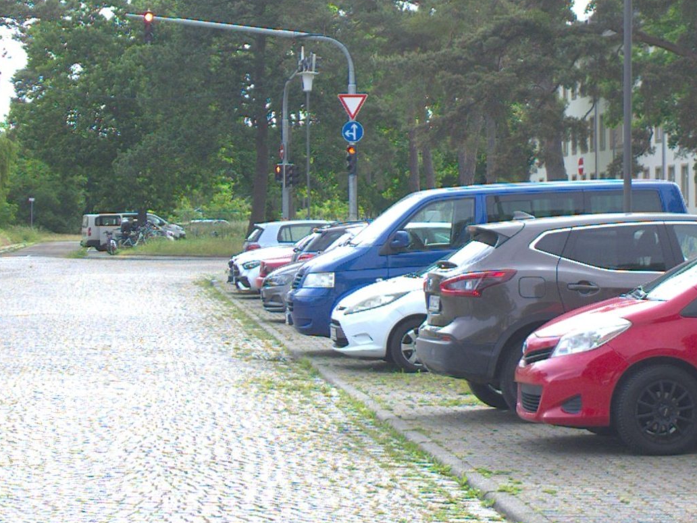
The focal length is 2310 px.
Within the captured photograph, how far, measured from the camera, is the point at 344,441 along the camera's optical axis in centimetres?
1644

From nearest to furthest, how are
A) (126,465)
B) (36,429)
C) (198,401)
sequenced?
(126,465), (36,429), (198,401)

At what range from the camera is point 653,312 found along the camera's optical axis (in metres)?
15.2

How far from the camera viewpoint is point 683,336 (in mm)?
15062

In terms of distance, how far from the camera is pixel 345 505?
12.4m

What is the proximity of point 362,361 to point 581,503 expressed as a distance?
1313 centimetres

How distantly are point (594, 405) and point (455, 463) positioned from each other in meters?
0.98

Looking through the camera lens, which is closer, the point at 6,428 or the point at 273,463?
the point at 273,463

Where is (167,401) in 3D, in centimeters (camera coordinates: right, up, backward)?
(-149, -115, -1904)

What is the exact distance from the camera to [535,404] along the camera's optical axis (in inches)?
633

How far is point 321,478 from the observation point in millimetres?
13820

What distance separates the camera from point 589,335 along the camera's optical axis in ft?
50.2

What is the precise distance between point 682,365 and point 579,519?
11.3ft

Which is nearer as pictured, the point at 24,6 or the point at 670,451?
the point at 670,451

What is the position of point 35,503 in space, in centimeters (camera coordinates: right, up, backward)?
(-166, -127, -1222)

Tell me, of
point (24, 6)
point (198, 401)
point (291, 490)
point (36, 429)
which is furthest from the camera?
point (24, 6)

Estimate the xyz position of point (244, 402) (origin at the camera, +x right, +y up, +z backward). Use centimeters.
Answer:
(-87, -117, -1936)

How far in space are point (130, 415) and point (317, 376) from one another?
19.1 feet

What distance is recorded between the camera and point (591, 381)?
49.6ft

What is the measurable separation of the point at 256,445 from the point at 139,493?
2.92 meters

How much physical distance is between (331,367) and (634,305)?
9215mm

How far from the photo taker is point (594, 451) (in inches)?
620

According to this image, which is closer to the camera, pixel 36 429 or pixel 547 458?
pixel 547 458
